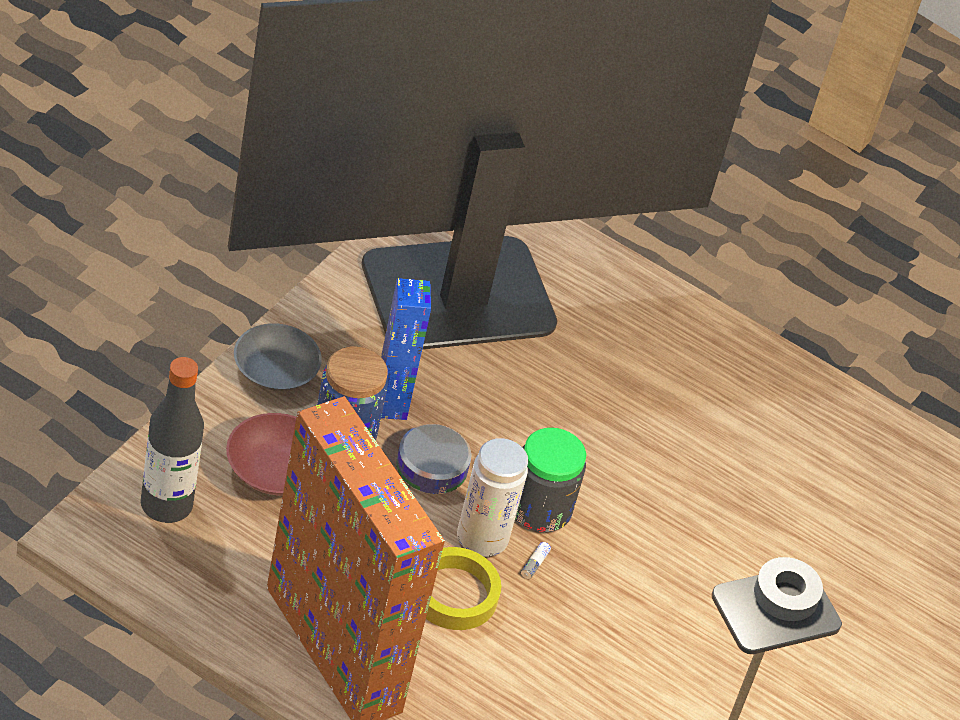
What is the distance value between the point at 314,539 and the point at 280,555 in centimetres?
10.8

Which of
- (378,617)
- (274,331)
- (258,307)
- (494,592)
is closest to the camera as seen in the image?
(378,617)

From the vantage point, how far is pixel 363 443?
291.4 centimetres

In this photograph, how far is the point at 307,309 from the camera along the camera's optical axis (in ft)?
11.313

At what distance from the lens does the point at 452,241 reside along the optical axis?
3.416m

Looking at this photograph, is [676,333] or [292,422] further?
[676,333]

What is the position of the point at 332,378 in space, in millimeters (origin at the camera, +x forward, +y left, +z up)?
(3225, 169, -21)

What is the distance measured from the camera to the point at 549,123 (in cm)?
331.4

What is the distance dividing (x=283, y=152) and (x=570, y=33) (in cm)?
35.5

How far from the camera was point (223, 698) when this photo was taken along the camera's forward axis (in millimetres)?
4089

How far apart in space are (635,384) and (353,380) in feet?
1.330

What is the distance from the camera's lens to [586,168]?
3.392 metres

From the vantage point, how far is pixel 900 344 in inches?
189.39

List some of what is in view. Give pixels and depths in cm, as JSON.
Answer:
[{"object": "jar", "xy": [493, 497], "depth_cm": 314.7}, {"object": "monitor", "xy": [482, 134], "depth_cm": 329.6}]

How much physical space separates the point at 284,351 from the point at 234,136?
155.9 cm

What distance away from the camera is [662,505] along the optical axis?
332.8 centimetres

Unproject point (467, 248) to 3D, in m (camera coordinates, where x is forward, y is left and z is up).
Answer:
(3.399, 0.015, 0.135)

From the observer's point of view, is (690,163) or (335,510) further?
(690,163)
